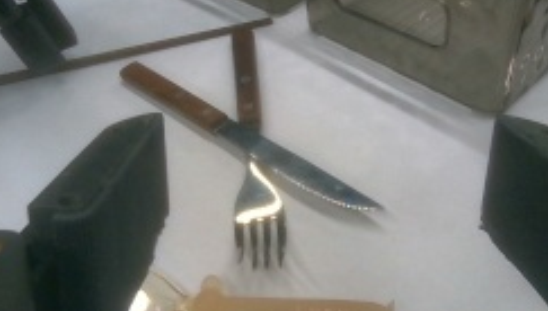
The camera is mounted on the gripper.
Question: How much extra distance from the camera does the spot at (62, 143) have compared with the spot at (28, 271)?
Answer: about 9.3 in

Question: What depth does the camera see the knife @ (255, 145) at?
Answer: about 10.4 in

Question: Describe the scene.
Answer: A fork and a serrated knife, both with brown handles, lie crossed on a white surface between two dark gripper fingers. A greyish container with openings in its side stands at the top right, and a thin brown rod-like object crosses the top left. Part of a tan object shows at the bottom edge.

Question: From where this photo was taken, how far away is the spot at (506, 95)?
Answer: about 10.0 in

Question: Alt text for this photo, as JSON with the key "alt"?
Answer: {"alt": "A brown-handled knife lying across a fork on a white surface, seen between two dark gripper fingers"}

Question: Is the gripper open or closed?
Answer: Open, fingers wide apart

